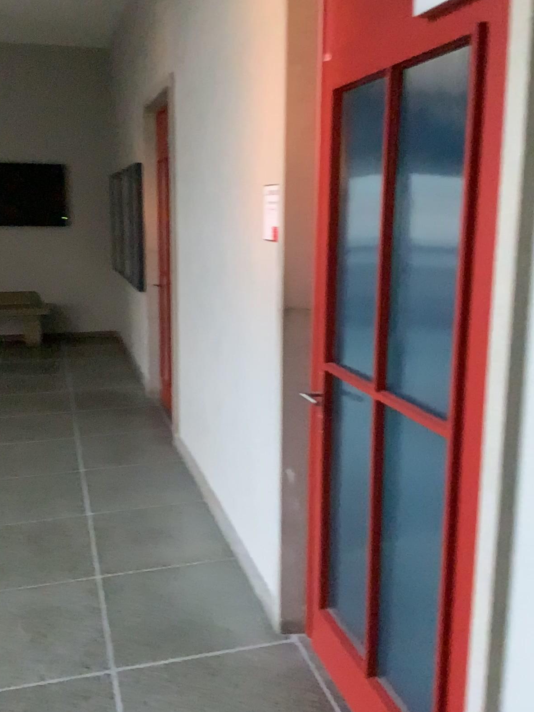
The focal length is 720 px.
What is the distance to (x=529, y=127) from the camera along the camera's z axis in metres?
1.23

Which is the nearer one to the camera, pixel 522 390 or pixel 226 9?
pixel 522 390

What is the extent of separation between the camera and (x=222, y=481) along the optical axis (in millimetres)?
3778

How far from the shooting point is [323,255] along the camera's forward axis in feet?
7.98

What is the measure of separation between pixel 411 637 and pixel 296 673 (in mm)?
457

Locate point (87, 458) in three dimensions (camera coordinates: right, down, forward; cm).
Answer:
(-116, 66, 461)

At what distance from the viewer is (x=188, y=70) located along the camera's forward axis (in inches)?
167

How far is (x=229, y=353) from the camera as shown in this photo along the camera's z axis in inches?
141

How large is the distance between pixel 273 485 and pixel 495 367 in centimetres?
167

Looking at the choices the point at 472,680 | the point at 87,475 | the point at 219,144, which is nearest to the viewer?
the point at 472,680

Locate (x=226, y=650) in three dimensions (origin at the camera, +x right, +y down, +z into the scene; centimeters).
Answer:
(-15, 108, 267)

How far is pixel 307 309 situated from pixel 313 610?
3.74 ft

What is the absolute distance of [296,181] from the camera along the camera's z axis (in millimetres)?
2551

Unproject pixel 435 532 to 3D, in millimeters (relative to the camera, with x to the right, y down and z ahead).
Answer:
(439, 460, 1905)

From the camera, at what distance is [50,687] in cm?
245

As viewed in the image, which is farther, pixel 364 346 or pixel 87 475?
pixel 87 475

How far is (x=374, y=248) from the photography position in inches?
94.2

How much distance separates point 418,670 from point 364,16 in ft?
6.85

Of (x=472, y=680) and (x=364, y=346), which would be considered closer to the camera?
(x=472, y=680)

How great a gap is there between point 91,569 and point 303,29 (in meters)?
2.41

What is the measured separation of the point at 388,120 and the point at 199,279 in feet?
7.91

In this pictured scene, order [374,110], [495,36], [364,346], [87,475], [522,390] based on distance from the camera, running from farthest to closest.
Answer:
[87,475], [364,346], [374,110], [495,36], [522,390]

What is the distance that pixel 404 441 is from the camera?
1.98 metres
